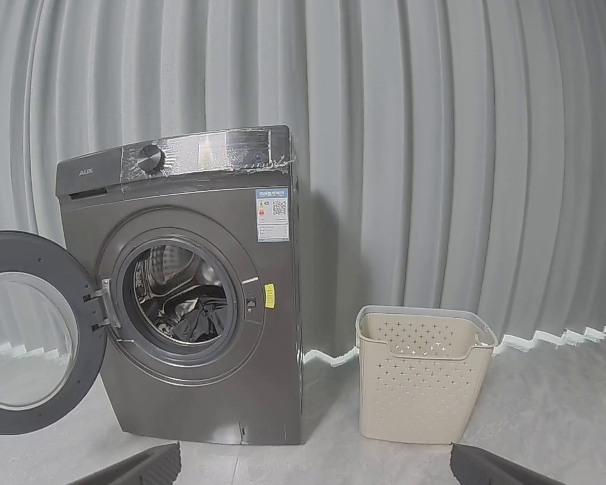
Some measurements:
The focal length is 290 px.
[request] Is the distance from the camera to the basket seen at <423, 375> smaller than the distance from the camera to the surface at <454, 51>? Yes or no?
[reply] Yes
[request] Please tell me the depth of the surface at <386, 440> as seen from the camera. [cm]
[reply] Roughly 71.0cm
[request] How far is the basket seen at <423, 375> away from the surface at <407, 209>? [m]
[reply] Roughly 0.694m
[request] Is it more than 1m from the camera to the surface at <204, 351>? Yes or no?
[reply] No
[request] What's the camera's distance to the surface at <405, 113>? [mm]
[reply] Roughly 1069mm
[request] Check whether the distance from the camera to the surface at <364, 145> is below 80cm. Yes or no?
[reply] No
